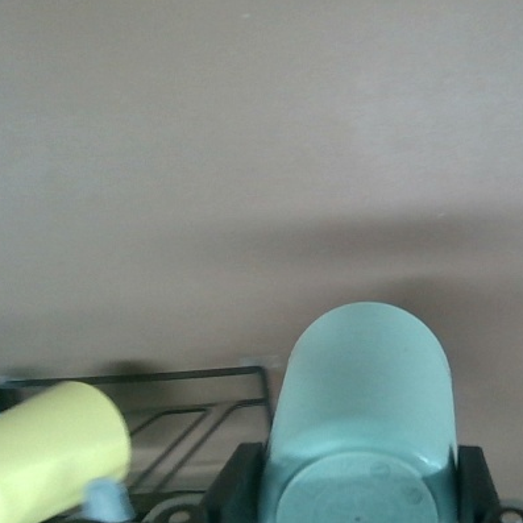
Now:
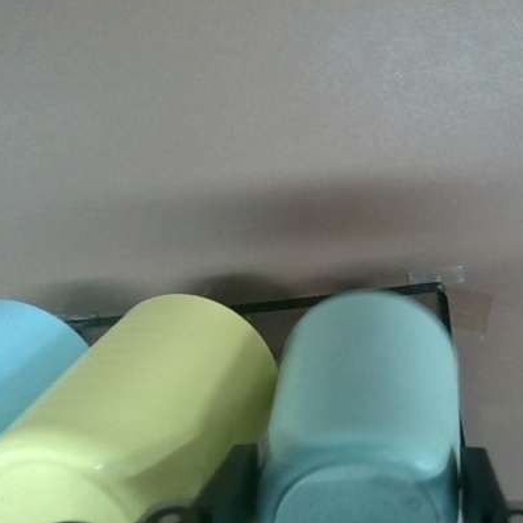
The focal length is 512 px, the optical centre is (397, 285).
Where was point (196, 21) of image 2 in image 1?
[100, 195]
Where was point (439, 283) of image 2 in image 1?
[262, 367]
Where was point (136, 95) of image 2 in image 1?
[61, 238]
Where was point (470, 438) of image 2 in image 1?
hidden
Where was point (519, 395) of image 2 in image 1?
hidden
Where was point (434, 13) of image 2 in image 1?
[250, 194]
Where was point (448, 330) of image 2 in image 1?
[270, 401]
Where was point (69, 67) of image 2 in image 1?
[19, 220]
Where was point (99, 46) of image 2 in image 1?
[38, 208]
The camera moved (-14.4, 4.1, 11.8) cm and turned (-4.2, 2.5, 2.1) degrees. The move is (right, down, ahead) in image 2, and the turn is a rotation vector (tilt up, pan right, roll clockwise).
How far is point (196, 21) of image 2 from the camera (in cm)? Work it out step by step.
Same point in image 1: (100, 195)
Lens distortion: small
With the camera's turn undone = (100, 195) rotated by (4.2, -2.5, -2.1) degrees = (60, 165)
Disparity in y = 165 - 21 = 144 px
Pixels from centre = 165 - 285 = -120 px
Depth = (focal length * move down - pixels from centre * move ahead) / disparity = (512 * 4.1 - (-120) * 11.8) / 144 = (2099.2 - (-1416)) / 144 = 3515.2 / 144 = 24.4 cm
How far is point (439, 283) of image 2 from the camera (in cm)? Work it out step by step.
Same point in image 1: (262, 367)
Lens distortion: small
With the camera's turn undone = (262, 367) rotated by (4.2, -2.5, -2.1) degrees = (242, 335)
Disparity in x = 242 - 439 = -197 px
Pixels from centre = 242 - 397 = -155 px
Depth = (focal length * move right - pixels from centre * move ahead) / disparity = (512 * (-14.4) - (-155) * 11.8) / (-197) = (-7372.8 - (-1829)) / (-197) = -5543.8 / (-197) = 28.1 cm
